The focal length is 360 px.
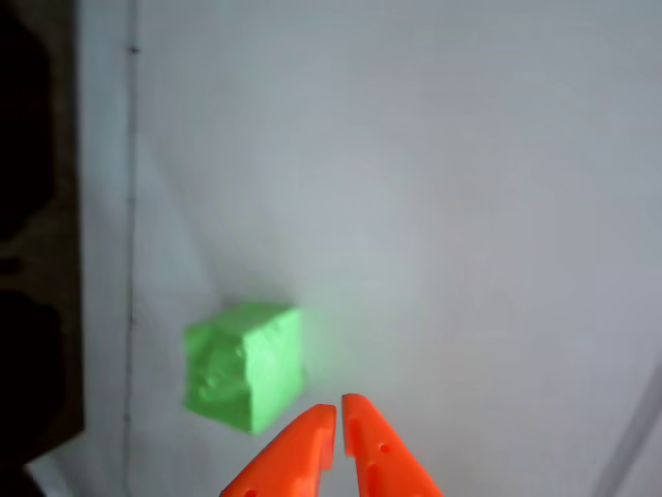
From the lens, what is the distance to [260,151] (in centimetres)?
27.6

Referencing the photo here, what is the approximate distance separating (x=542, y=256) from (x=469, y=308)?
0.050 m

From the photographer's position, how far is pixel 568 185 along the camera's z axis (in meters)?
0.181

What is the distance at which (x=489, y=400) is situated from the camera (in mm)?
223

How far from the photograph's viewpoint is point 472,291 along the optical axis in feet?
0.710

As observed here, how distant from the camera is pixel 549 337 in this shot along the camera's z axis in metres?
0.199

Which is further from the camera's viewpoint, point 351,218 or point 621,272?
point 351,218

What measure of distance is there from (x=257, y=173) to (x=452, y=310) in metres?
0.175

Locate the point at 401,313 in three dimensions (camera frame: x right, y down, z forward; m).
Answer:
(0.049, 0.040, 0.242)

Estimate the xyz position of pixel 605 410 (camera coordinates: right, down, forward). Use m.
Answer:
(0.148, 0.084, 0.191)

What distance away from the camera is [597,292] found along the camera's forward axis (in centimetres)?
18.3

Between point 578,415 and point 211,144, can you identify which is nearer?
point 578,415

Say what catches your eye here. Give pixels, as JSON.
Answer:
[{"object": "block", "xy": [243, 364]}]

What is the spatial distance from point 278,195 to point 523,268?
173 mm

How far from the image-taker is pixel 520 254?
0.199m

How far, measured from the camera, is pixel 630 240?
0.171 m

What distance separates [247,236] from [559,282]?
0.219 m
